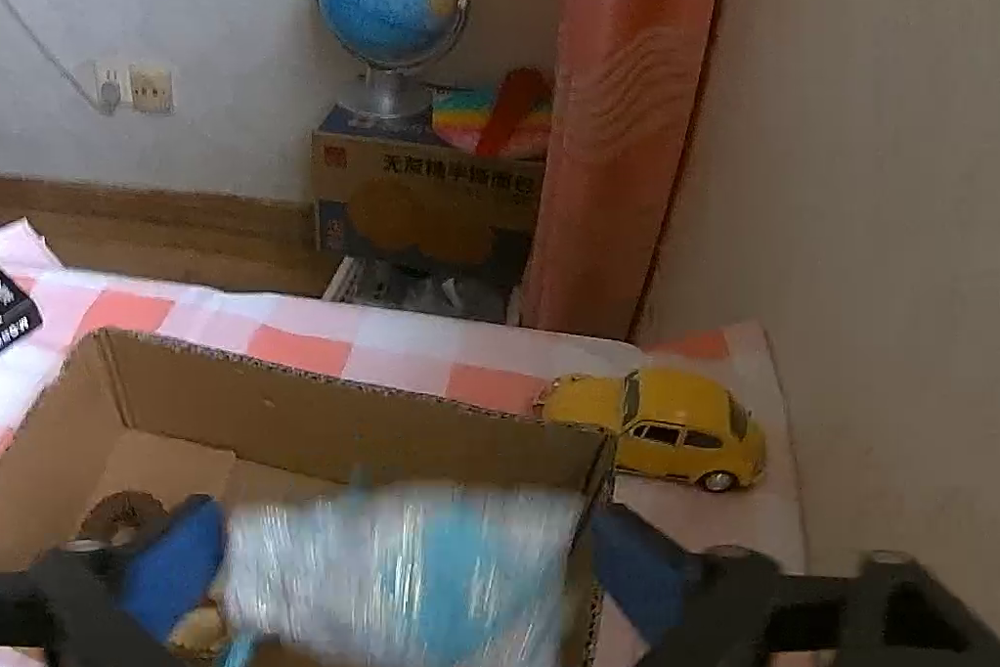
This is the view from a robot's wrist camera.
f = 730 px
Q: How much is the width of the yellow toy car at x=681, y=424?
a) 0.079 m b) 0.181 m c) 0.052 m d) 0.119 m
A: c
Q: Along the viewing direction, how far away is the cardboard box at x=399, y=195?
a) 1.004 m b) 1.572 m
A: a
